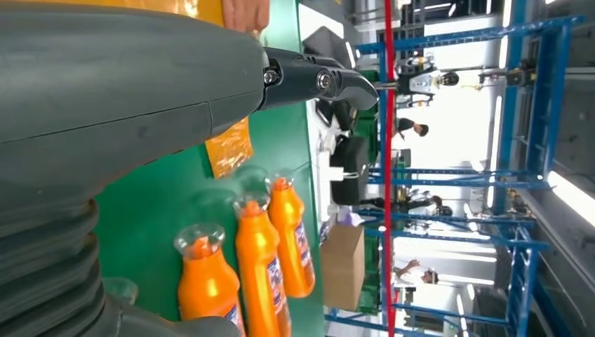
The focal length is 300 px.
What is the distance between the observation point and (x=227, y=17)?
45.2cm

